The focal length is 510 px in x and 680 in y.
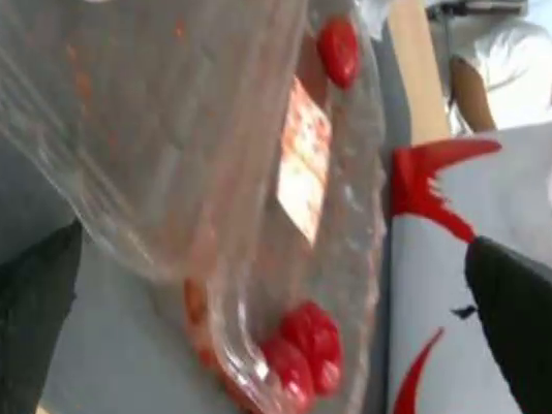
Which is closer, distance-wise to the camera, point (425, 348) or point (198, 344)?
point (198, 344)

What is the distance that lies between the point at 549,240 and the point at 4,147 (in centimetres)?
28.3

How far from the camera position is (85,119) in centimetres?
13.1

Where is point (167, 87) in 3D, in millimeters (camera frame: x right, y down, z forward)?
(-36, -29, 164)

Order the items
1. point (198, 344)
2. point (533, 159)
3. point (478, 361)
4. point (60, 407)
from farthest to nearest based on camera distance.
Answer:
1. point (533, 159)
2. point (478, 361)
3. point (198, 344)
4. point (60, 407)

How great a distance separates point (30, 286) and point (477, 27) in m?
2.141

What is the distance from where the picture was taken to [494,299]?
118mm

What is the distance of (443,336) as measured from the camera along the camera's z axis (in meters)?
0.324

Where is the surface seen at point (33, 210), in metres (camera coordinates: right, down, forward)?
(-0.057, 0.000, 0.113)

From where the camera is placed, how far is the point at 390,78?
18.77 inches

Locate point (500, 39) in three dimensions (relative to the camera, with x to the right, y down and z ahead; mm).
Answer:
(810, -452, 1925)

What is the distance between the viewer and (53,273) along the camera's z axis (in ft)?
0.334

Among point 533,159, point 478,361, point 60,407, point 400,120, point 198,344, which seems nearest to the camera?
point 60,407

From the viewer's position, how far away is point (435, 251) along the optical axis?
36.1cm

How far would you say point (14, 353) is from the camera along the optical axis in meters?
0.087

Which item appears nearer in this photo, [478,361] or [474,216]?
[478,361]

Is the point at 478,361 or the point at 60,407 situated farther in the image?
the point at 478,361

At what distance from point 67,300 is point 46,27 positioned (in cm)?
5.2

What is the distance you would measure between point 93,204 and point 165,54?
0.173ft

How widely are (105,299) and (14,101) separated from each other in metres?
0.044

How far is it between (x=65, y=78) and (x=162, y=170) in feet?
0.127

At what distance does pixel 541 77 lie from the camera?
2.026m

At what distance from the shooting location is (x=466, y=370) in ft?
0.994
